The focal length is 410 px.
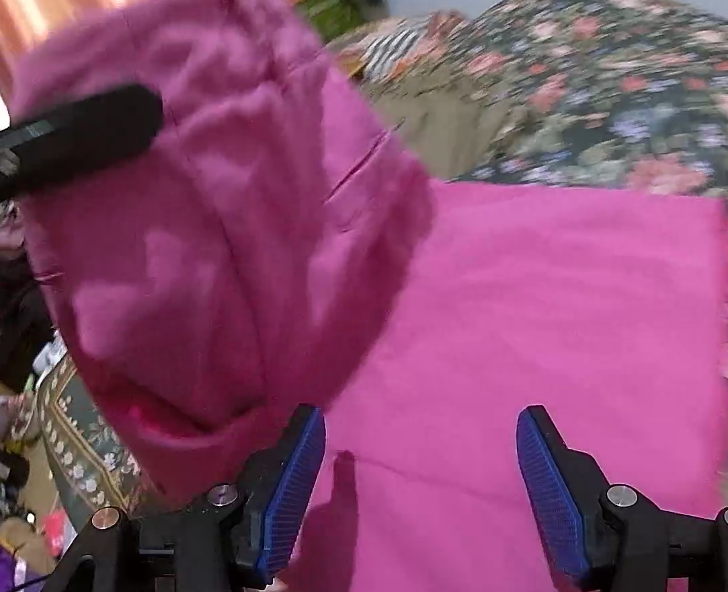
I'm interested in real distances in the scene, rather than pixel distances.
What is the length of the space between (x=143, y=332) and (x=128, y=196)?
36 millimetres

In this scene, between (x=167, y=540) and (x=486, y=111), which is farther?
(x=486, y=111)

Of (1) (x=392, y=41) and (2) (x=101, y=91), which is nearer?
(2) (x=101, y=91)

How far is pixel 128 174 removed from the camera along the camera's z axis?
0.086 m

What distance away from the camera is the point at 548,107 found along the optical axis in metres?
0.328

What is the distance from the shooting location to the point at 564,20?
0.479 meters

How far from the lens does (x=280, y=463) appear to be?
0.085 m

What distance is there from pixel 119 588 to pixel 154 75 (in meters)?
0.113

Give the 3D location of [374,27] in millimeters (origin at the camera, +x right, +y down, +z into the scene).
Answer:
(5, -792, 1044)

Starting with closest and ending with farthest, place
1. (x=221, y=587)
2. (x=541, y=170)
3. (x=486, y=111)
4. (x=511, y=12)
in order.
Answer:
(x=221, y=587), (x=541, y=170), (x=486, y=111), (x=511, y=12)

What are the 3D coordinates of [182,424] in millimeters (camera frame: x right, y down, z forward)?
(-58, 39, 118)

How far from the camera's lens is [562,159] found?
0.988 ft

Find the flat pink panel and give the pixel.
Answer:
(530, 352)

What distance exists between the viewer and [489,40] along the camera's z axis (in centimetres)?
53.6

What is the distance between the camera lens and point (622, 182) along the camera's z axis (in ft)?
0.864

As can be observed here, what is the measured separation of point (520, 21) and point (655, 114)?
15.48 inches

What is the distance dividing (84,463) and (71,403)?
62 mm

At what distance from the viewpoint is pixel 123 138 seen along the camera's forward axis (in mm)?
81
